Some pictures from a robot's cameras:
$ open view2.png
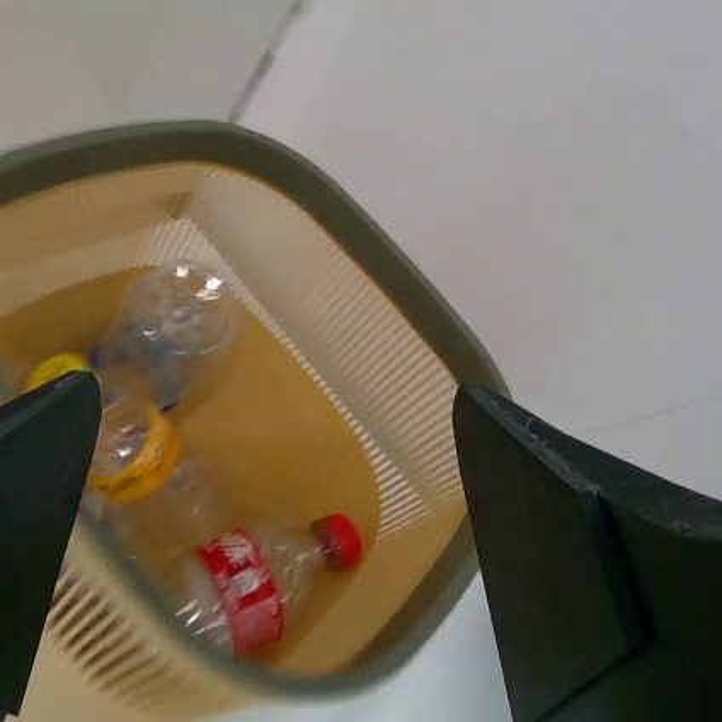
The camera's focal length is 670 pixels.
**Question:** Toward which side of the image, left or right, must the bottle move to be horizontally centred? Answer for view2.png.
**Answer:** Right.

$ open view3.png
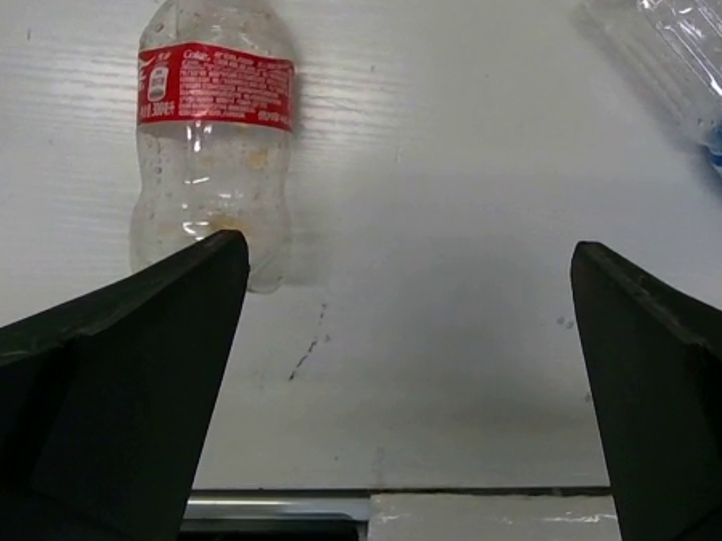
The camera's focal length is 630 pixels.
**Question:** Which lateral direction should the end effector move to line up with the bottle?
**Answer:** Left.

